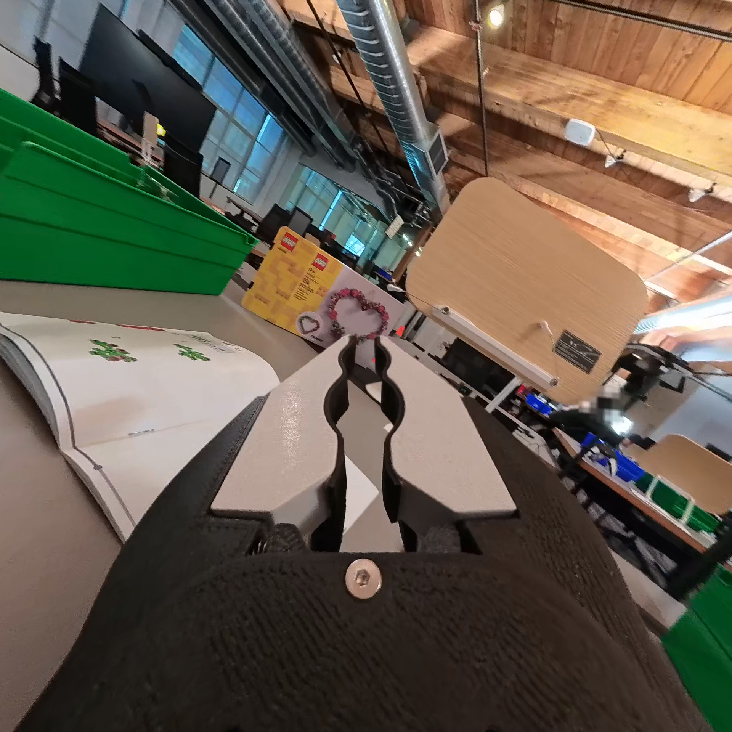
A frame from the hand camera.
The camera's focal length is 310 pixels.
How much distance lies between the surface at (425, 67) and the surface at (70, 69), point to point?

3.20 meters.

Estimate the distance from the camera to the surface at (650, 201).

3.51 meters.

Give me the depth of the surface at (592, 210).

3.75 meters.

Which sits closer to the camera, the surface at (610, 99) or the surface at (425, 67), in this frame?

The surface at (610, 99).

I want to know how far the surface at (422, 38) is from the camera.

3.35 meters.

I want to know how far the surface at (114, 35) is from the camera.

3.81 meters.

